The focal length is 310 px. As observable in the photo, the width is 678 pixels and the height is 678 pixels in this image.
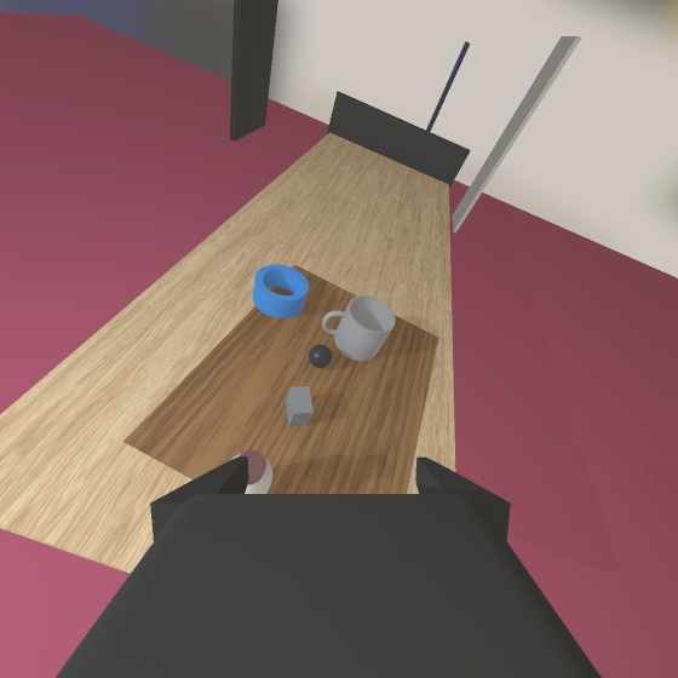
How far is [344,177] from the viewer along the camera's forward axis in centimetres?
113.8

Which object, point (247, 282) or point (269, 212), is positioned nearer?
point (247, 282)

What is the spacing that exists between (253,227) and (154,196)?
175.1cm

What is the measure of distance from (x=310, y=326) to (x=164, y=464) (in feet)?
1.088

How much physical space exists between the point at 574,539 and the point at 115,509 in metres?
1.790

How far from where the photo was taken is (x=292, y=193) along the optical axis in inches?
37.04

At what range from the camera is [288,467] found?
42.7cm

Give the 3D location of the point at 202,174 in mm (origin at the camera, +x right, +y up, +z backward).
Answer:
(-1060, 1276, -2391)

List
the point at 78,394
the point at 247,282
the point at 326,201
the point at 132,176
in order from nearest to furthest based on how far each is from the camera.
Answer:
1. the point at 78,394
2. the point at 247,282
3. the point at 326,201
4. the point at 132,176

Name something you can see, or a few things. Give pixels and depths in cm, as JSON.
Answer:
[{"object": "block", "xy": [299, 406], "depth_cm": 44.2}, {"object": "mug", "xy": [356, 335], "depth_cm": 54.3}, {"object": "ball", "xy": [320, 356], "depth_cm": 52.0}]

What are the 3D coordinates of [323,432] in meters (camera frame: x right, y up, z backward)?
(-0.023, -0.145, -0.475)

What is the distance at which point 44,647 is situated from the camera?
2.491 ft

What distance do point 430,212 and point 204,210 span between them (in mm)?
1630

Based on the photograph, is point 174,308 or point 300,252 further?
point 300,252

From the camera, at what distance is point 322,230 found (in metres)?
0.854

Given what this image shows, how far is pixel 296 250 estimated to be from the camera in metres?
0.759

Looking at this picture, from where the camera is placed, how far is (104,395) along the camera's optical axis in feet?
1.368

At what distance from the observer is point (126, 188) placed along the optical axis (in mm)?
2006
